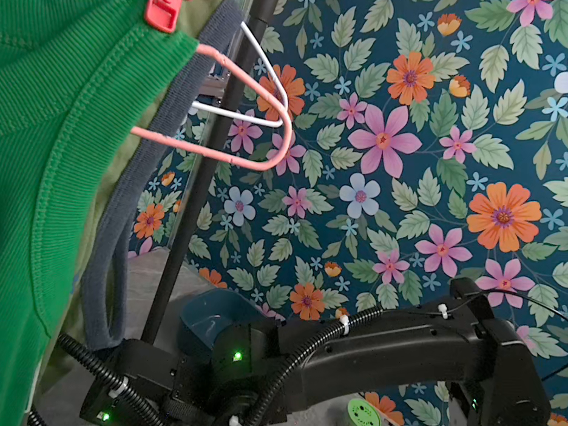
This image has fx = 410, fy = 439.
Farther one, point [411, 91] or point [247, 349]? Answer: Point [411, 91] is farther.
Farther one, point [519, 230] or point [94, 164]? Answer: Point [519, 230] is farther.
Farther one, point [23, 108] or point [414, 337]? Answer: Point [414, 337] is farther.
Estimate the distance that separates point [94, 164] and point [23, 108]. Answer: 3.6 cm or so.
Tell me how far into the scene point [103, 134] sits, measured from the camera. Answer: It's roughly 19.9 cm from the lens.
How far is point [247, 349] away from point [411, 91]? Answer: ~59.8 cm
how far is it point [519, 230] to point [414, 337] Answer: They're about 49.9 cm apart.
